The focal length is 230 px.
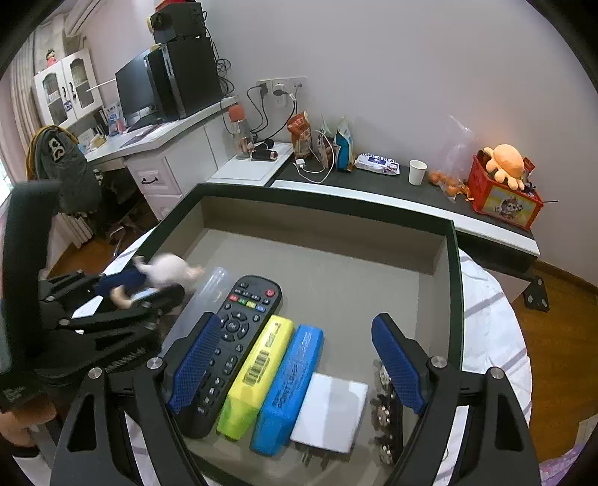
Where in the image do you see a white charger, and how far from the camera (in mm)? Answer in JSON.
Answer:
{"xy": [330, 411], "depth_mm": 120}

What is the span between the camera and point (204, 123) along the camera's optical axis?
32.26 inches

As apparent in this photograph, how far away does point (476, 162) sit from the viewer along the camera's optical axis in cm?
67.1

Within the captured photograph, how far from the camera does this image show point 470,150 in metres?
0.69

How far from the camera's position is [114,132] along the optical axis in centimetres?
122.7

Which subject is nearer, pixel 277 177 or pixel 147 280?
pixel 147 280

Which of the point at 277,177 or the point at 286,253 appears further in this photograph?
the point at 277,177

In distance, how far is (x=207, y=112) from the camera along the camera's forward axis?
80.7 centimetres

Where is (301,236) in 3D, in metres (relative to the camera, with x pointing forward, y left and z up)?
(0.244, -0.007, 0.021)

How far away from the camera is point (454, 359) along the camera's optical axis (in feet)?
0.35

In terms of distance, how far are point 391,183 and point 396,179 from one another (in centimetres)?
4.7

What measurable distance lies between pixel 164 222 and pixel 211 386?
0.564 feet

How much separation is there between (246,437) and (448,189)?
3.231 ft

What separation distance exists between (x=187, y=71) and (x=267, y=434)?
111.1cm

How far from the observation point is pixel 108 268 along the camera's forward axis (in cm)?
26.5

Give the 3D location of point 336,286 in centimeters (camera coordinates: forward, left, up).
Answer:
(20.8, -3.8, -2.7)

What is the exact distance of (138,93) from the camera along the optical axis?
861 mm
